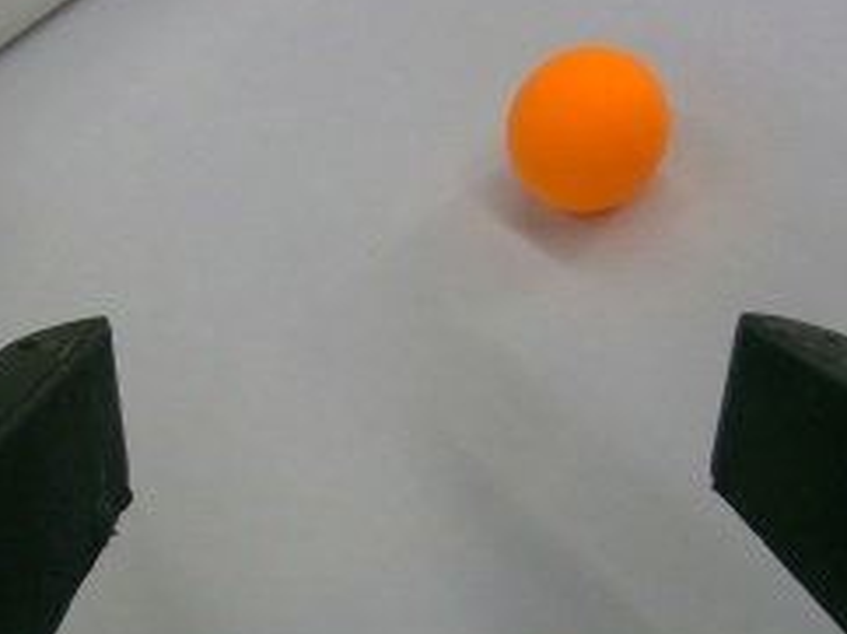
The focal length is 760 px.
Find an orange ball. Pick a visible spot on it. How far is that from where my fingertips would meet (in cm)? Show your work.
Where the fingertips would meet: at (426, 418), depth ≈ 11.2 cm
Orange ball: at (593, 117), depth ≈ 18.3 cm
Ahead = object depth − fingertip depth = 18.3 − 11.2 = 7.1 cm
Right of the fingertips ≈ 4.6 cm
Down from the fingertips ≈ -6.9 cm
Straight-line distance = √(ahead² + right² + down²) = √(7.1² + 4.6² + (-6.9)²) = 10.9 cm
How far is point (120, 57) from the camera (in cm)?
28.8
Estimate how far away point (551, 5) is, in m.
0.251
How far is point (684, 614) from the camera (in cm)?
15.5
